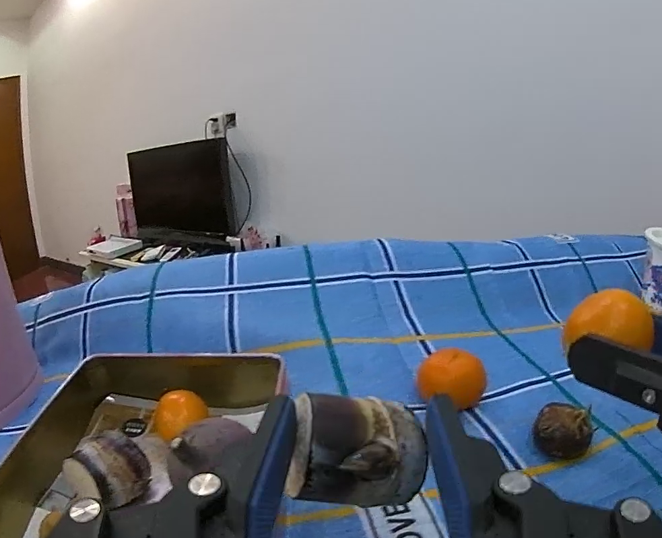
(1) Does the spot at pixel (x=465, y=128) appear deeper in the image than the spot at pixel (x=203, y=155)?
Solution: no
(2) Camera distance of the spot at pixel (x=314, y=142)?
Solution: about 5.2 feet
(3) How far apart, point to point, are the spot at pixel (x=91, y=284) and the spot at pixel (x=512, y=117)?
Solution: about 4.1 feet
